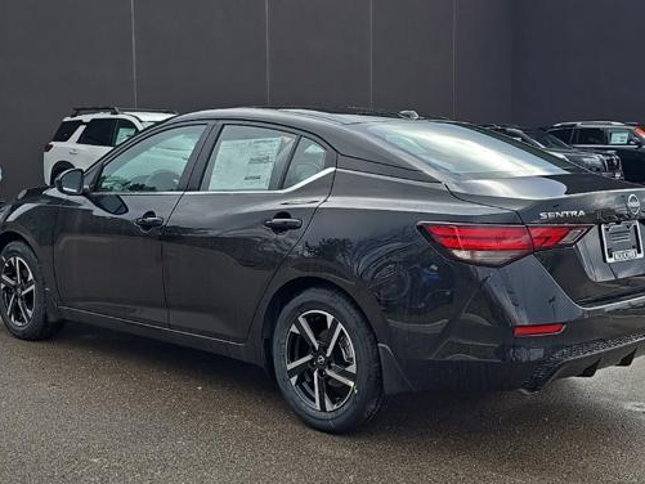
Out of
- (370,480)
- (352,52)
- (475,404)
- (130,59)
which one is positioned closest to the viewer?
(370,480)

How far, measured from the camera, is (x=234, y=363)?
5565mm

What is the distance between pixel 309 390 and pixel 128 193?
1.77m

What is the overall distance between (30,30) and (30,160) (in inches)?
98.2

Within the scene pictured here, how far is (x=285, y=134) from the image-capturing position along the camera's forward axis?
462cm

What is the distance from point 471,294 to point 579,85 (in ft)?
79.3

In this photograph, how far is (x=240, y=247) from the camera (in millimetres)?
4503

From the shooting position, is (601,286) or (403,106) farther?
(403,106)

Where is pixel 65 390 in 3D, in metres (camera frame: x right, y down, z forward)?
(-1.46, 0.85, 4.95)

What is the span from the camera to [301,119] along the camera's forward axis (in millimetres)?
4642

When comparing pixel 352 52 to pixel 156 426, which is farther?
pixel 352 52

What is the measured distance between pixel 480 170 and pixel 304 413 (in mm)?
1497

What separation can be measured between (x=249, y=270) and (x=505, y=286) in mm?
1398

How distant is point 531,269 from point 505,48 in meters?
25.1

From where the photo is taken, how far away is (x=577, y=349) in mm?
3780

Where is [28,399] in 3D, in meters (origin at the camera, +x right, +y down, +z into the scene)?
(-1.61, 0.86, 4.78)

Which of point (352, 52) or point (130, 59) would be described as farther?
point (352, 52)

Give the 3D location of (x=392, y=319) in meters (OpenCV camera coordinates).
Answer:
(0.31, 0.35, 3.90)

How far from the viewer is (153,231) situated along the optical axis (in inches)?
195

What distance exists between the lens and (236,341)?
460cm

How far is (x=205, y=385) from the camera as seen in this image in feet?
16.7

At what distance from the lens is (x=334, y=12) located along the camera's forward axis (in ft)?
71.7

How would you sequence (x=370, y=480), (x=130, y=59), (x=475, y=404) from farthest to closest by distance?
1. (x=130, y=59)
2. (x=475, y=404)
3. (x=370, y=480)
